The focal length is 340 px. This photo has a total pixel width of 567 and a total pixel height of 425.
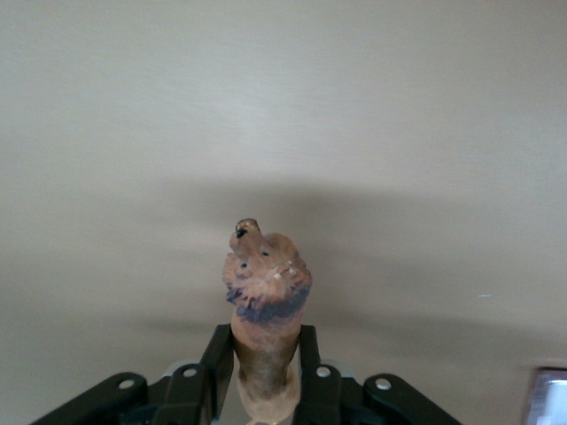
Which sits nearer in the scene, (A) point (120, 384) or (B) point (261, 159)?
(A) point (120, 384)

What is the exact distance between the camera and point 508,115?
22.8cm

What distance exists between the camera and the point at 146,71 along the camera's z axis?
0.729ft

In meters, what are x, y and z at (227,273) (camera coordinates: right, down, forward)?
(-0.022, 0.021, 0.126)

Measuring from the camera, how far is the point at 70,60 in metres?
0.221

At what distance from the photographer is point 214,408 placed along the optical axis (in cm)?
12.6

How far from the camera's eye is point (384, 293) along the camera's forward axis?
251 mm

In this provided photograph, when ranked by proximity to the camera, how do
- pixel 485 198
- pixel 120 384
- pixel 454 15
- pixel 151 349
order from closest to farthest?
1. pixel 120 384
2. pixel 454 15
3. pixel 485 198
4. pixel 151 349

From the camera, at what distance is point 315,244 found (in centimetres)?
24.4

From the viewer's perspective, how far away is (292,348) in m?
0.145

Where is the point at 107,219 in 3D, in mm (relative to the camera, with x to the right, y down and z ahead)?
(-126, 2, 240)

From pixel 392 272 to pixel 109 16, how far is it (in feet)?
0.834

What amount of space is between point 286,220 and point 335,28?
0.129 metres

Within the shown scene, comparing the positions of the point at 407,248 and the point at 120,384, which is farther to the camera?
the point at 407,248

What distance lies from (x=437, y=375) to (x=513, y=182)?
154 mm

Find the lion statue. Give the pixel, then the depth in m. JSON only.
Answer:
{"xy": [267, 296], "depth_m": 0.117}

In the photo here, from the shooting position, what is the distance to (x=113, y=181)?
0.235 meters

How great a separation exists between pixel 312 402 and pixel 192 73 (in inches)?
8.05
